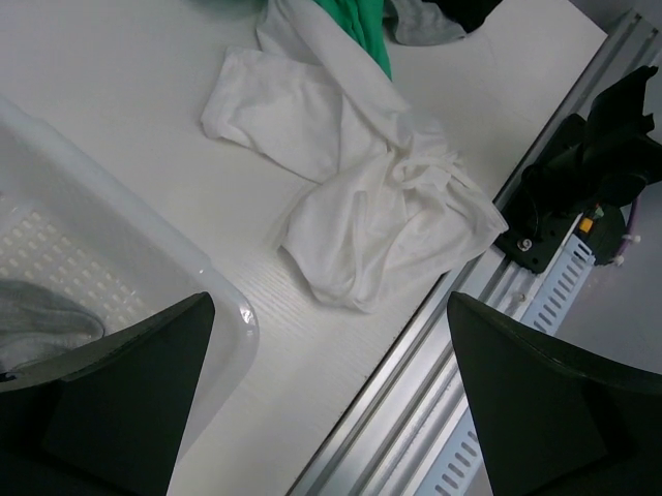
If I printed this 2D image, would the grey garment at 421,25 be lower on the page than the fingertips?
no
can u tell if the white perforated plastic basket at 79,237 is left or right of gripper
left
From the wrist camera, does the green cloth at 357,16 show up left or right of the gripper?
right
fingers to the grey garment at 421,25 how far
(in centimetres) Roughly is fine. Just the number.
42
